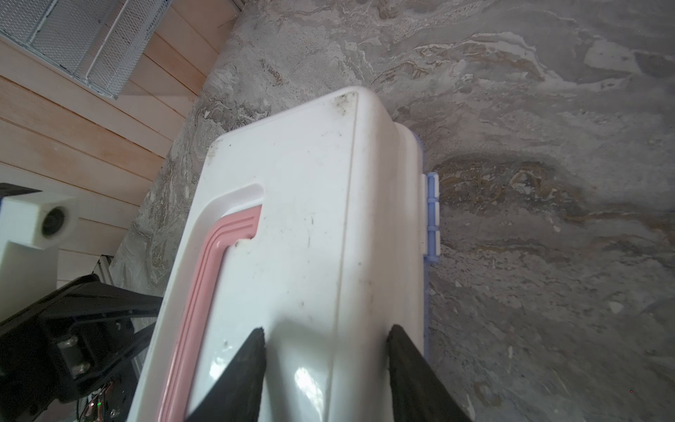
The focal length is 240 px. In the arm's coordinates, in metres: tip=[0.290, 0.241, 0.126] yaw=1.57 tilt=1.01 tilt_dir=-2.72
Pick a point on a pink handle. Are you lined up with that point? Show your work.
Pink handle: pixel (237, 226)
Where the gripper would land if lowered vertically: (318, 341)
Offset right in the picture ≈ -0.049 m
Offset up in the picture ≈ 0.054 m
Picture right, in the arm's axes = (cos(yaw), sin(yaw)) = (cos(1.57), sin(1.57)) = (0.001, 1.000)
Picture up, in the arm's axes = (-sin(yaw), cos(yaw)) = (-1.000, 0.001)
Move = offset right × picture right + offset up × picture up = -0.049 × (0.001, 1.000) + 0.054 × (-1.000, 0.001) = (-0.054, -0.049) m
New position = tip + move = (0.290, 0.241) + (-0.054, -0.049) = (0.236, 0.192) m
Distance to move = √((-0.054)² + (-0.049)²) = 0.073 m
Lined up (within 0.02 m)? 0.073 ≥ 0.02, so no
